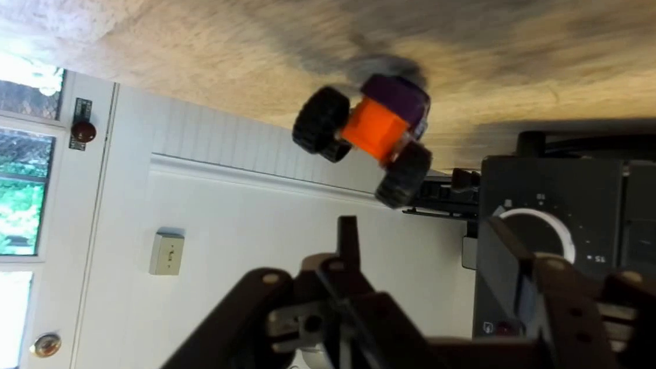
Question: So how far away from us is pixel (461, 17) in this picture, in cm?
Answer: 12.8 centimeters.

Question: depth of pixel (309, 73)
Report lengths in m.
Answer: 0.205 meters.

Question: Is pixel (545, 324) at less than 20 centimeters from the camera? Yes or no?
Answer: Yes.

